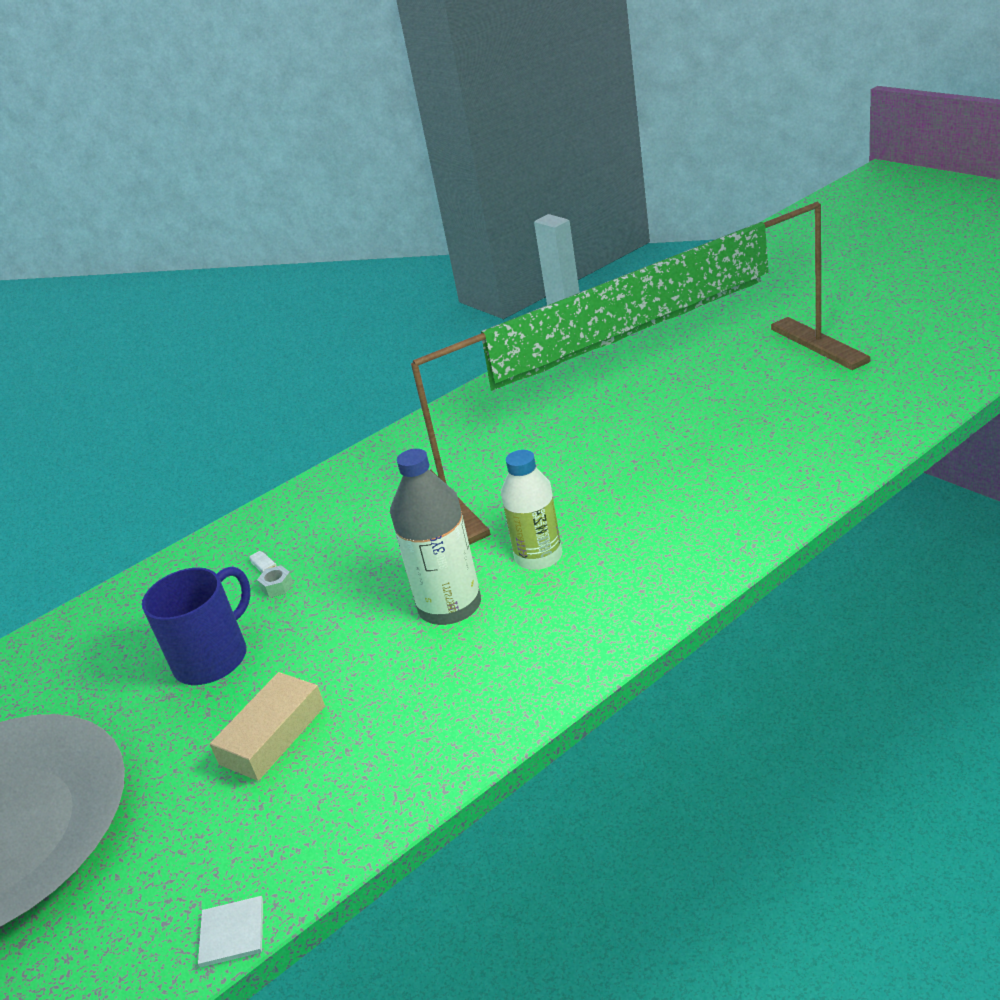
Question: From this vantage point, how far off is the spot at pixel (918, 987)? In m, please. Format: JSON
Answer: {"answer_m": 1.40}

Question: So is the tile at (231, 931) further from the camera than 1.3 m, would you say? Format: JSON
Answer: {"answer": false}

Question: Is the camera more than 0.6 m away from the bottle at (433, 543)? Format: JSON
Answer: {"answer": true}

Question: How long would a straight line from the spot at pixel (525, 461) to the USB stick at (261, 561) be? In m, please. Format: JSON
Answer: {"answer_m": 0.35}

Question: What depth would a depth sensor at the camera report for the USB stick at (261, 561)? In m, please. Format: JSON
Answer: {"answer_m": 1.29}

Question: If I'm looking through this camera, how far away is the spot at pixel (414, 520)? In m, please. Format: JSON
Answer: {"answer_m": 1.08}

